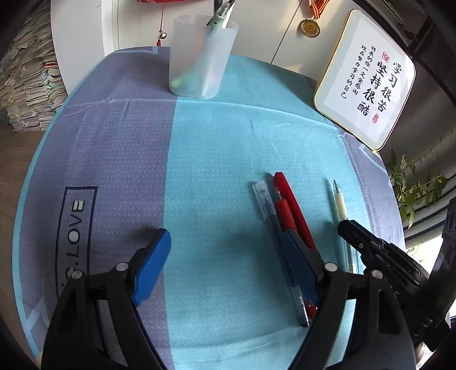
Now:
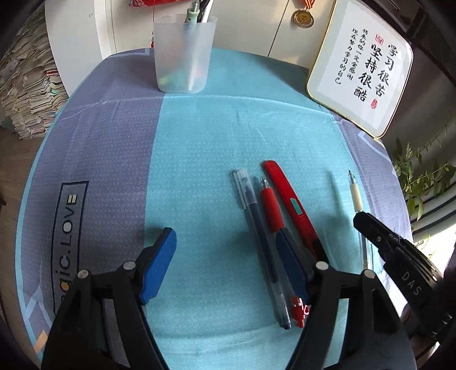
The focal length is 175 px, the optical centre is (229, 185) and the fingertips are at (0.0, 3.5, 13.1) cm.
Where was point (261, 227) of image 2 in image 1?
[280, 238]
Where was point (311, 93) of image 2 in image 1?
[318, 106]
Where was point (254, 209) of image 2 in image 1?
[274, 221]
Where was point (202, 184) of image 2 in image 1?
[221, 195]
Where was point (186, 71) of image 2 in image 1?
[202, 76]
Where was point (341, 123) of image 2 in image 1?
[344, 136]
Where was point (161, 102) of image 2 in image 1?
[174, 105]
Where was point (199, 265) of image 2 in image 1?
[220, 276]
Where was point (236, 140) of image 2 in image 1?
[251, 151]
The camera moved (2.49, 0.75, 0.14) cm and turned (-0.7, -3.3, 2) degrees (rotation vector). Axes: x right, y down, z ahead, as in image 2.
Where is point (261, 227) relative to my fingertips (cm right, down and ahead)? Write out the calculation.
Match in image 1: (280, 238)
Lens distortion: small
Corrected for the turn = (280, 238) rotated by (0.7, 3.3, -2) degrees = (293, 235)
Parallax in x = 293 - 261 = 32 px
Pixels from centre = 293 - 229 = 64 px
Depth = (focal length * move right - pixels from centre * move ahead) / parallax = (175 * 2.49 - 64 * 0.14) / 32 = (435.75 - 8.96) / 32 = 426.79 / 32 = 13.3 cm
Right of the camera: about 2.6 cm
Down from the camera: about 3.3 cm
Offset = (right, down, depth) - fingertips = (2.6, 3.3, 13.3) - (0.0, 3.5, 13.1) = (2.6, -0.2, 0.2) cm
Is that point where the fingertips would close? maybe
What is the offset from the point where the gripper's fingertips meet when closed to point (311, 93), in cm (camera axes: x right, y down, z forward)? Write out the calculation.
Match in image 1: (318, 106)
Lens distortion: large, but it mostly cancels out here
Corrected for the turn = (318, 106) rotated by (0.7, 3.3, -2) degrees = (329, 98)
Parallax in x = 329 - 311 = 18 px
Pixels from centre = 329 - 229 = 100 px
Depth = (focal length * move right - pixels from centre * move ahead) / parallax = (175 * 2.49 - 100 * 0.14) / 18 = (435.75 - 14) / 18 = 421.75 / 18 = 23.4 cm
Right of the camera: about 13.4 cm
Down from the camera: about -15.1 cm
Offset = (right, down, depth) - fingertips = (13.4, -15.1, 23.4) - (0.0, 3.5, 13.1) = (13.4, -18.6, 10.3) cm
Is that point where the fingertips would close? no
